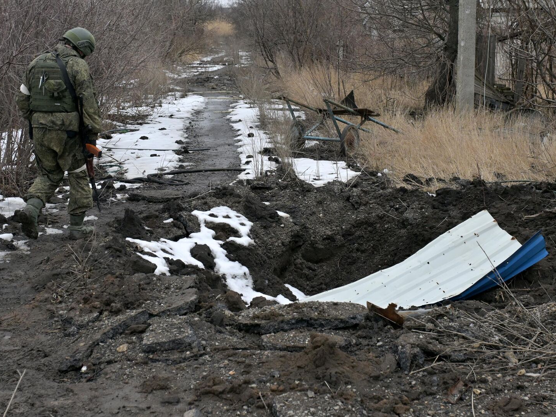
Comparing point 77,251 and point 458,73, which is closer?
point 77,251

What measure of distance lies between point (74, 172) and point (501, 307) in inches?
145

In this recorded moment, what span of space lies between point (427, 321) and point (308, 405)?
3.93 ft

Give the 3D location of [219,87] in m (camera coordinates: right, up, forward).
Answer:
(-2.24, 4.64, 21.79)

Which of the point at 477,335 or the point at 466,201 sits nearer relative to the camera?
the point at 477,335

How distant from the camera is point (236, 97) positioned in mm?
18453

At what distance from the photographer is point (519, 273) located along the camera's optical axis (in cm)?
447

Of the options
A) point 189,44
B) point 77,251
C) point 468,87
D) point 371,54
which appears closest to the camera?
point 77,251

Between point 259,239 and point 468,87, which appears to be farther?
point 468,87

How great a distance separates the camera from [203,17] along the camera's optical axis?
39383mm

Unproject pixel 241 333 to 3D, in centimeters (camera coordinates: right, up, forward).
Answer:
(-22, -76, 345)

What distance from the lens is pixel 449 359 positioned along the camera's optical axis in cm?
300

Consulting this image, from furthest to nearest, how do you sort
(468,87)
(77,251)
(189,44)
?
(189,44) → (468,87) → (77,251)

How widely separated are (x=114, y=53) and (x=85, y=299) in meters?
5.97

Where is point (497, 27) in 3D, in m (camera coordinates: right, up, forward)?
(4.24, 3.50, 10.83)

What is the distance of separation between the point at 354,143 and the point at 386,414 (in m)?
6.84

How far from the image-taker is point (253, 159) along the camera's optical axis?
8.76 metres

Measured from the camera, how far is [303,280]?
5679 mm

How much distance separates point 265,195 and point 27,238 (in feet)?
9.13

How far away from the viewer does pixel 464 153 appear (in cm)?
705

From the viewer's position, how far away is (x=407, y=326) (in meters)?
3.38

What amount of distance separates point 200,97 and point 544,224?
14.7 m

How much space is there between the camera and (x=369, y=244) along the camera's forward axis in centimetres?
596
